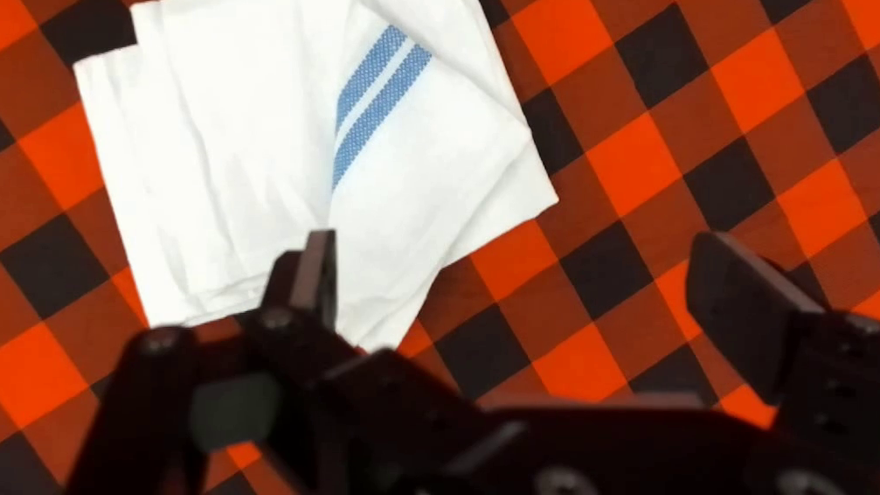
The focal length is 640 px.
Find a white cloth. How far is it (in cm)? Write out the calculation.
Pixel: (242, 107)
Endpoints: (116, 216), (519, 105)
Span in pixels = sqrt((519 - 116)^2 + (216 - 105)^2) = 418 px
Actual span: about 21.2 cm
Depth = focal length * actual span / span in pixels = 640 * 21.2 / 418 = 32.5 cm
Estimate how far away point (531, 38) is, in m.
0.334
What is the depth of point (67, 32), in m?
0.312
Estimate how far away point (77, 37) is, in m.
0.313
